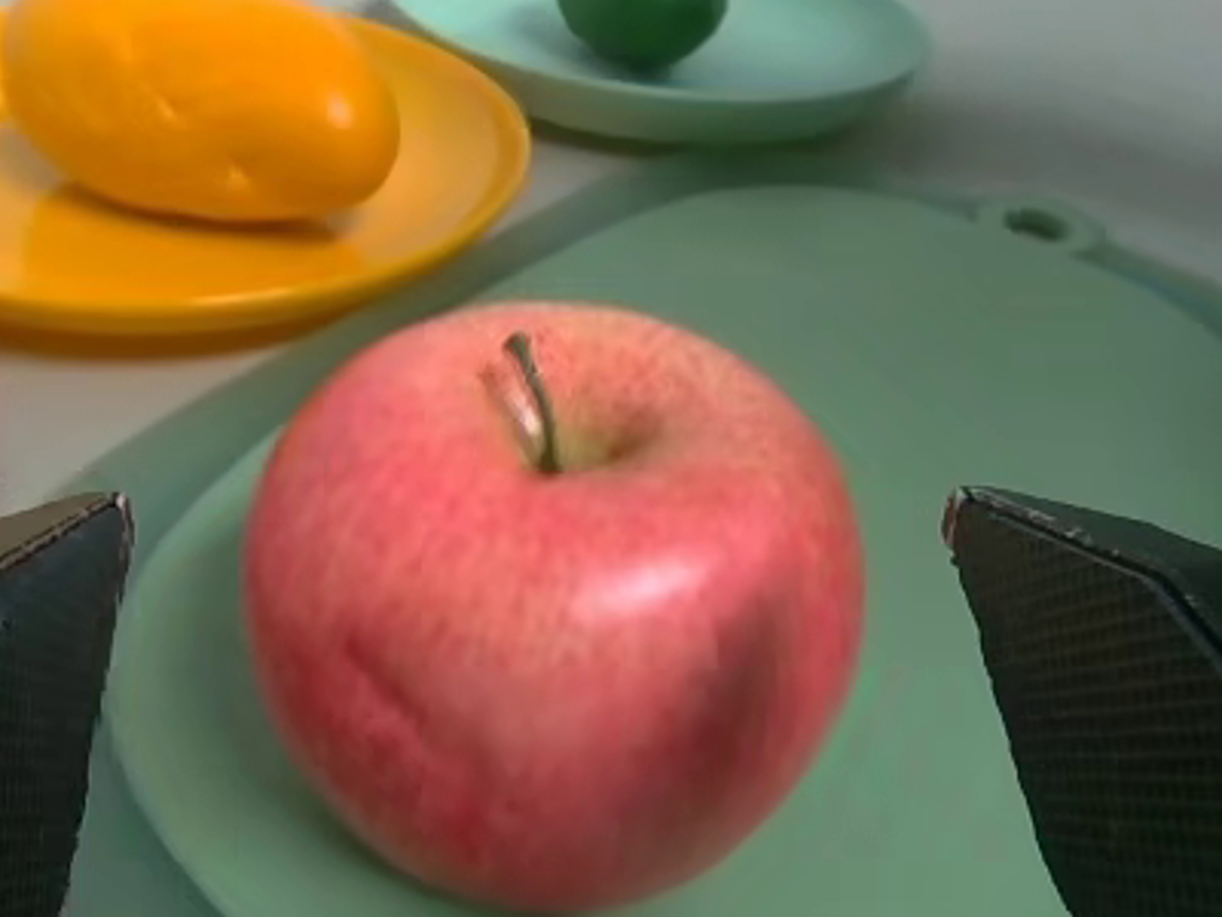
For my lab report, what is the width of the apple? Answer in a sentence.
The apple is roughly 6.8 cm across.
